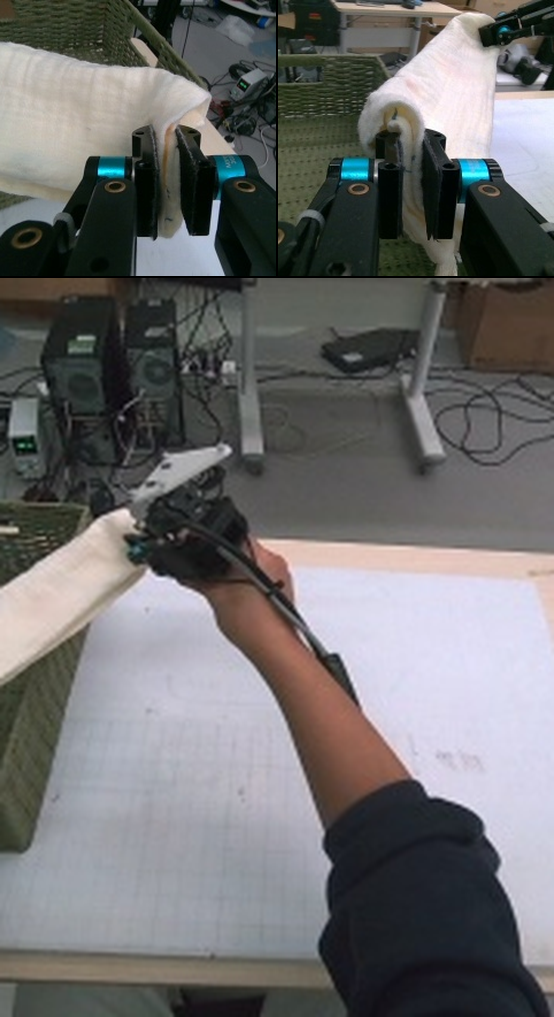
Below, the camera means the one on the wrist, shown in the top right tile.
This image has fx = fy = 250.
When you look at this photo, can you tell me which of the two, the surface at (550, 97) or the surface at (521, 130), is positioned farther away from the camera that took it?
surface at (550, 97)
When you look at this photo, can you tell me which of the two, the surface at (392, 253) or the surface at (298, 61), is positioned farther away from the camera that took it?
surface at (298, 61)
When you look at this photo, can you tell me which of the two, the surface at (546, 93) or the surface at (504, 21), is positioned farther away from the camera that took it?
surface at (546, 93)
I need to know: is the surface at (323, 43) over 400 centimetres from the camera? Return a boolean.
False
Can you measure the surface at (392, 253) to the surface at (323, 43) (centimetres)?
278.0
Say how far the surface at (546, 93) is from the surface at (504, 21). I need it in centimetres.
54.3
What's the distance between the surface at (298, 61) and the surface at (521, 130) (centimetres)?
43.9
